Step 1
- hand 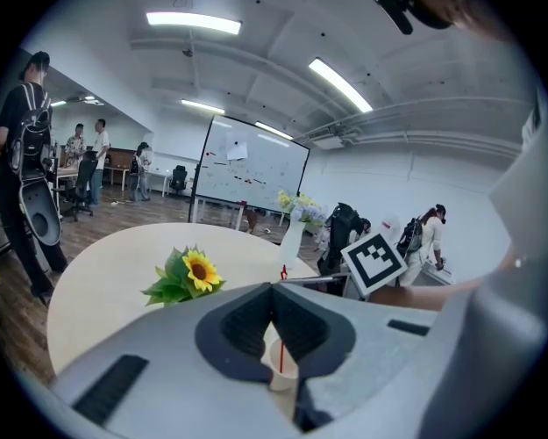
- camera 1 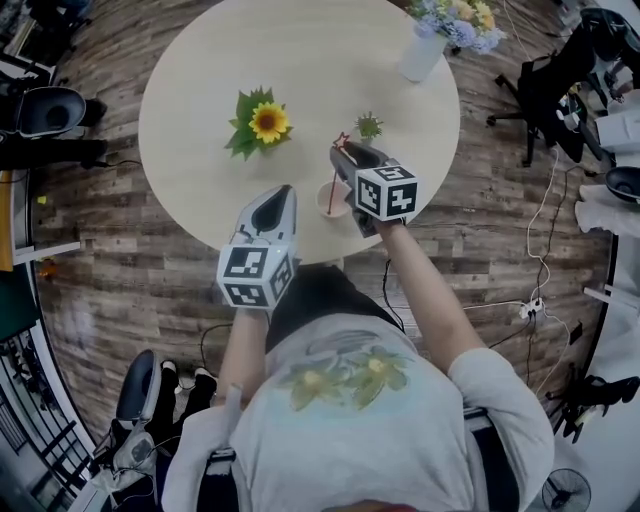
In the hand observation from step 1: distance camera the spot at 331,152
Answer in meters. Close to 3.67 m.
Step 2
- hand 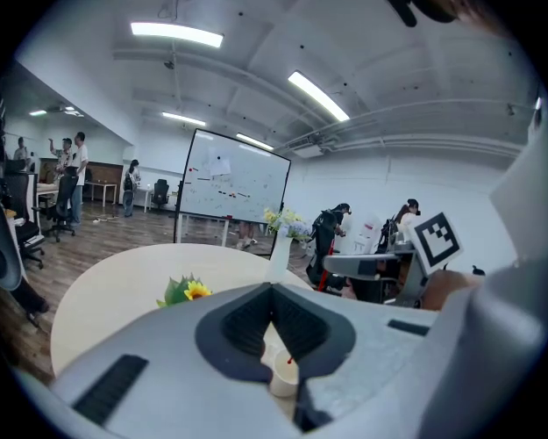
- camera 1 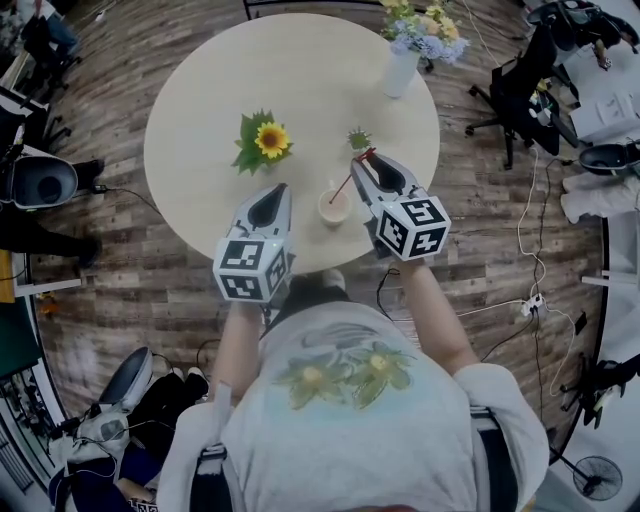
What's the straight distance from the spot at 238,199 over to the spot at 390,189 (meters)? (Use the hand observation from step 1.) That's roughly 2.90 m.
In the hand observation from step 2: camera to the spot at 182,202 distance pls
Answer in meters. About 1.17 m from the camera.
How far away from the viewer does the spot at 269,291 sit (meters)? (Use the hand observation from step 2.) The spot at 269,291 sits about 0.10 m away.
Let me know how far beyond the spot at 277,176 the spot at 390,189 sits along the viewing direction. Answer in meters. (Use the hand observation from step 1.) Just about 0.68 m.
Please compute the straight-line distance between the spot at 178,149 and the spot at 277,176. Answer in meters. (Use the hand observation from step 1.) My estimate is 4.06 m.
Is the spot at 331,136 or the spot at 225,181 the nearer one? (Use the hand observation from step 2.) Going with the spot at 225,181.
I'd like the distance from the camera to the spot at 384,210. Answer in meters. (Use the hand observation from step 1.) The depth is 2.23 m.
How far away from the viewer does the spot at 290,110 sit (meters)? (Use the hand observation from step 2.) About 2.41 m.
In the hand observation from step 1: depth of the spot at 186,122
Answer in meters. It's about 3.21 m away.
